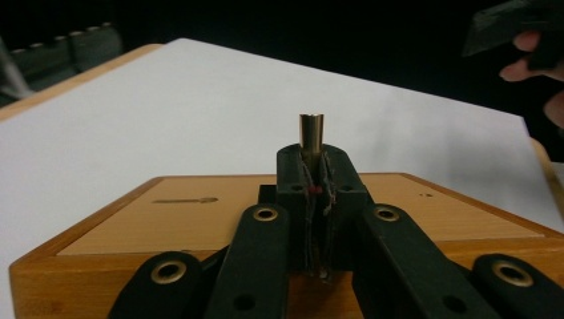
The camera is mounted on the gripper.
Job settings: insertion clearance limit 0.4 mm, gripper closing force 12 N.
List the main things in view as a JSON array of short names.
["black gripper", "brass-coloured cylinder", "wooden board", "white tabletop", "hand holding a dark object"]
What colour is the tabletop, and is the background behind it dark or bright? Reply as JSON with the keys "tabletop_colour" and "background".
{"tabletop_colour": "white", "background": "dark"}
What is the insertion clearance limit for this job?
0.4 mm
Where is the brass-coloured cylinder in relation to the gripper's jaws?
The brass-coloured cylinder is held between the gripper's jaws.
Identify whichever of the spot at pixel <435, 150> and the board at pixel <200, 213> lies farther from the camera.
The spot at pixel <435, 150>, I'd say.
